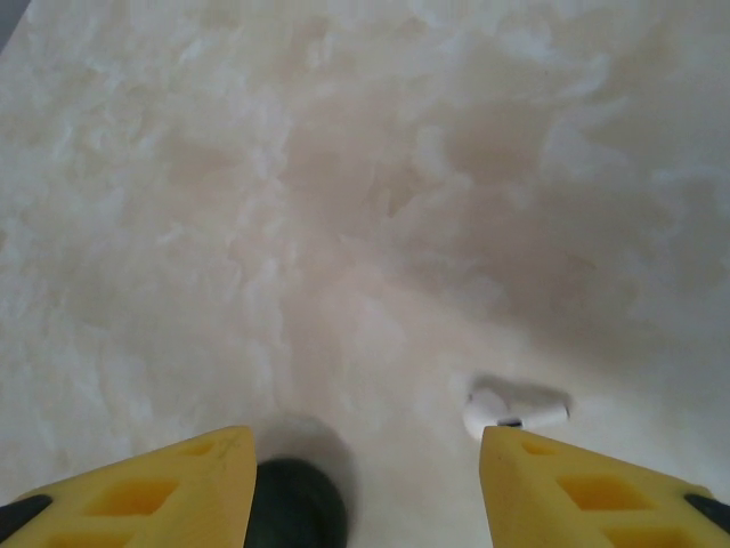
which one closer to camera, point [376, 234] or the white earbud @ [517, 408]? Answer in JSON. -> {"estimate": "white earbud @ [517, 408]"}
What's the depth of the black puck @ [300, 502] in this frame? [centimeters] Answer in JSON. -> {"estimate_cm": 15.5}
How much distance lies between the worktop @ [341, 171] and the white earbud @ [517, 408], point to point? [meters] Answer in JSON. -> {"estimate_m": 0.118}
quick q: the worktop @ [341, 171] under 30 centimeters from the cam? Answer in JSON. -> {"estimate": true}
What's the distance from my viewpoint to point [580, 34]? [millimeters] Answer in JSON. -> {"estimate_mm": 170}
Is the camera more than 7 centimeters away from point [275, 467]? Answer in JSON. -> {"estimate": true}
